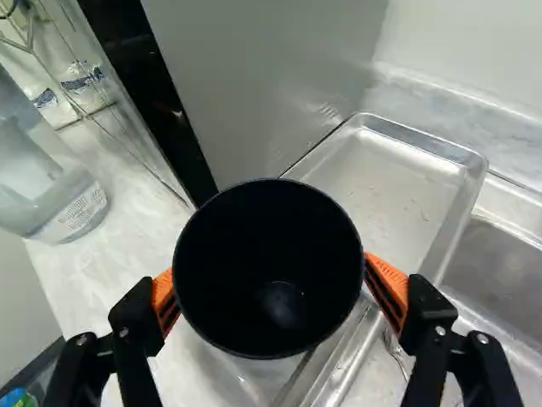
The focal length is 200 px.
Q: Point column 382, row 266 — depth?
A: 0.145 m
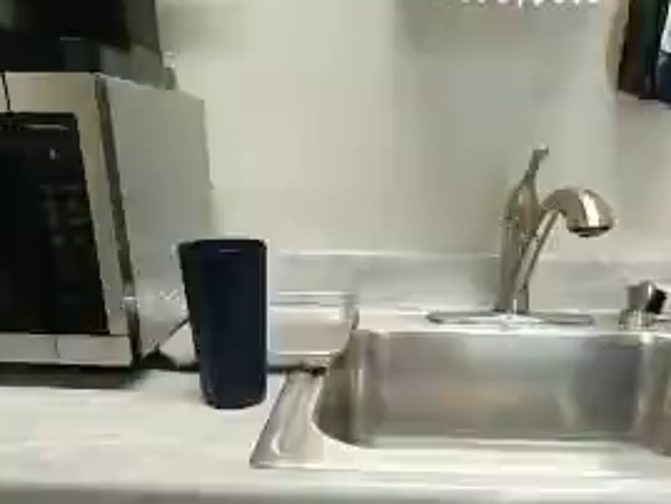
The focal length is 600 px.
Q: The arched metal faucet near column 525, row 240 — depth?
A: 0.886 m
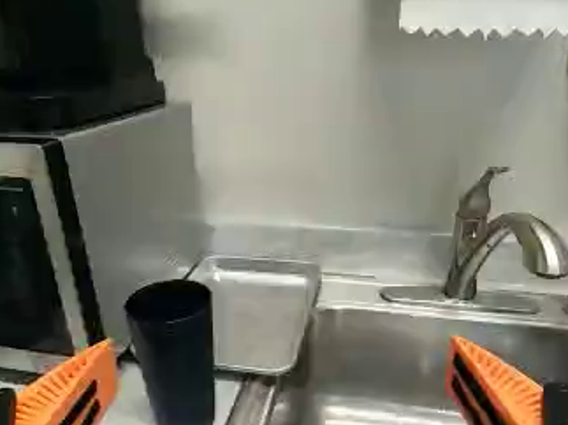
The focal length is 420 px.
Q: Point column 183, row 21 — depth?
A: 0.754 m
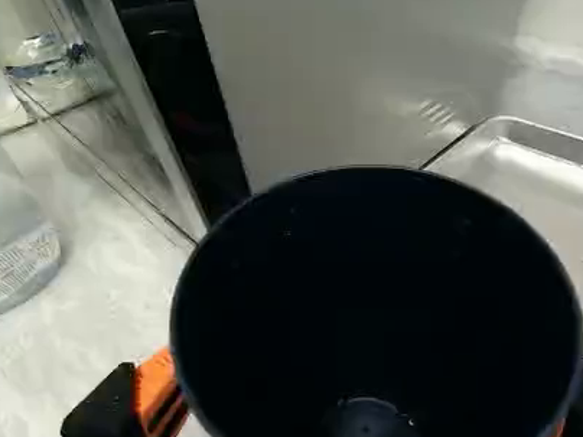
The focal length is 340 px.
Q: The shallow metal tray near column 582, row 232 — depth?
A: 0.269 m
